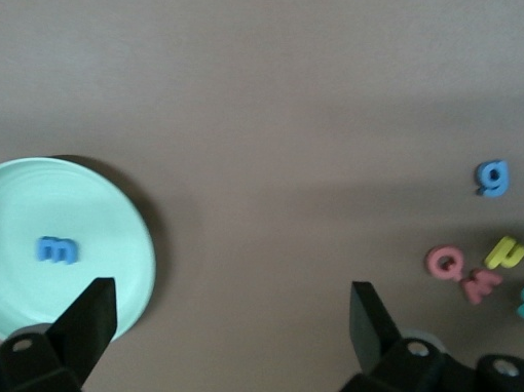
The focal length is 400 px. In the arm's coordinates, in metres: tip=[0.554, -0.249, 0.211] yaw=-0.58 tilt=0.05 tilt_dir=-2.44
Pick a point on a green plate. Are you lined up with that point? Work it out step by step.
Green plate: at (26, 201)
Where the gripper would land: (252, 183)
Gap right in the picture: about -0.221 m
Gap up in the picture: about -0.015 m
Picture right, in the arm's axes = (cos(yaw), sin(yaw)) = (cos(-0.58), sin(-0.58)) = (0.836, -0.548)
Picture up, in the arm's axes = (-sin(yaw), cos(yaw)) = (0.548, 0.836)
Move = gap right * picture right + gap up * picture up = -0.221 * (0.836, -0.548) + (-0.015) * (0.548, 0.836) = (-0.193, 0.109) m
Goal = tip + move = (0.554, -0.249) + (-0.193, 0.109) = (0.361, -0.140) m
Length of the move = sqrt((-0.193)^2 + 0.109^2) = 0.222 m
Lined up (within 0.02 m)? 0.222 >= 0.02, so no
